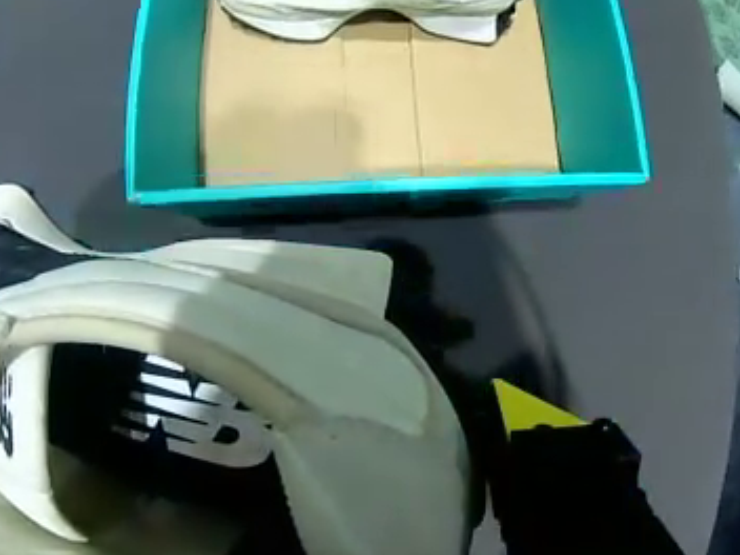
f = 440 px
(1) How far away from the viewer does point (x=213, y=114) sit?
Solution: 0.387 meters
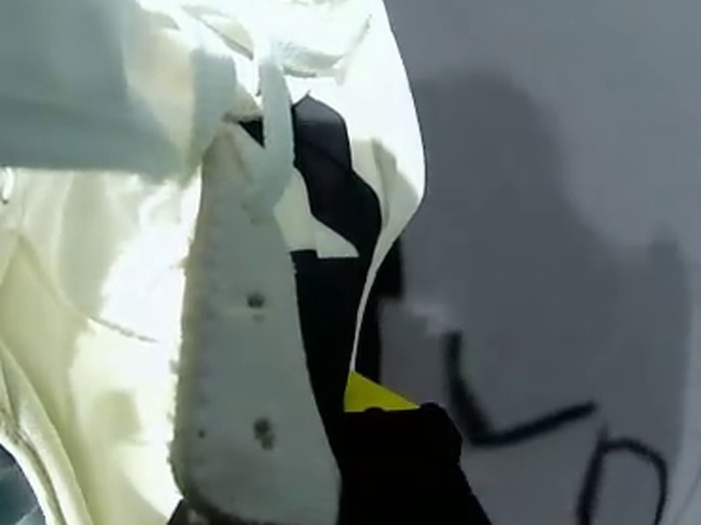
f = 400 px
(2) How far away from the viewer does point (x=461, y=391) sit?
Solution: 0.226 meters
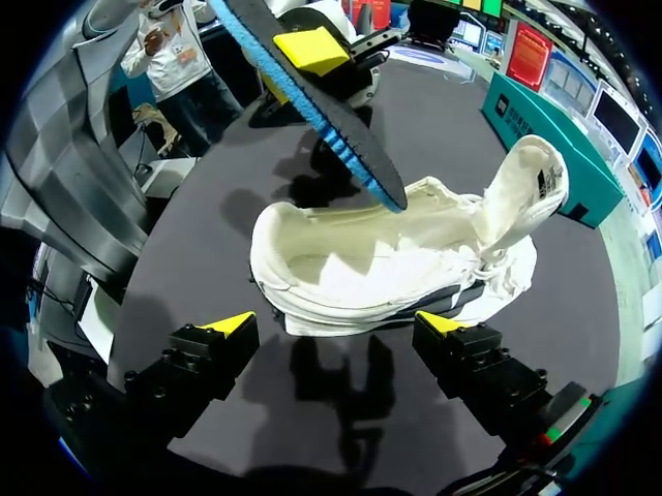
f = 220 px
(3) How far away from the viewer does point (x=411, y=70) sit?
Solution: 0.615 meters
